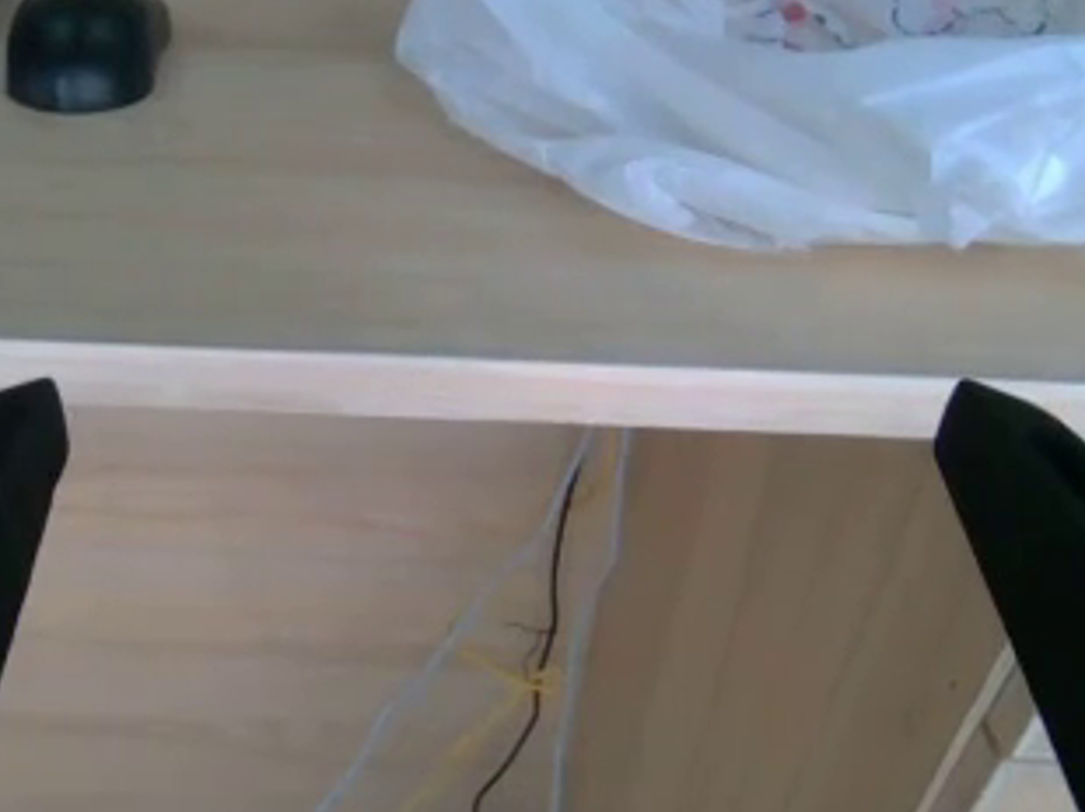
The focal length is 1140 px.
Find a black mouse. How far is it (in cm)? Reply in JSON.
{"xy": [85, 43], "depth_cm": 39.1}
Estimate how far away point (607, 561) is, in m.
0.886
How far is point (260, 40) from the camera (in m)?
0.461
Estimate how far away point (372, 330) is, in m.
0.281
